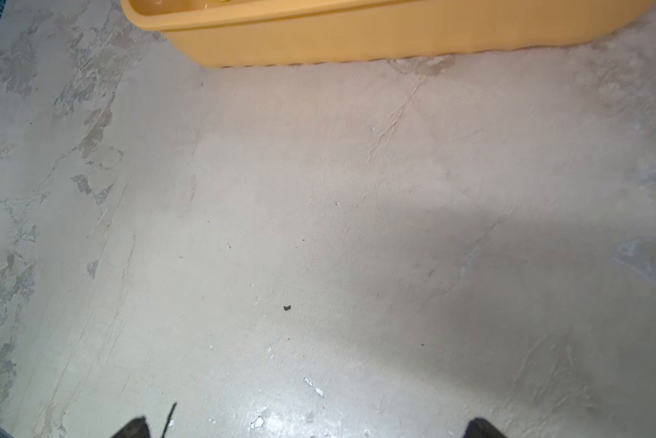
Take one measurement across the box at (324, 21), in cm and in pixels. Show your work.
Real span ≈ 30.7 cm
Endpoints: (130, 21), (634, 21)
Span in pixels = 634 - 130 = 504 px
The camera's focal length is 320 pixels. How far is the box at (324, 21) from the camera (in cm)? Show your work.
Distance = focal length * real span / span in pixels = 320 * 30.7 / 504 = 19.5 cm
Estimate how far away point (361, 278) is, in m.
0.21
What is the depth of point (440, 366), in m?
0.19
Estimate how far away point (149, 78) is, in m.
0.33
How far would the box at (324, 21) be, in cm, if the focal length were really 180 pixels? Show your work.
Distance = focal length * real span / span in pixels = 180 * 30.7 / 504 = 11.0 cm
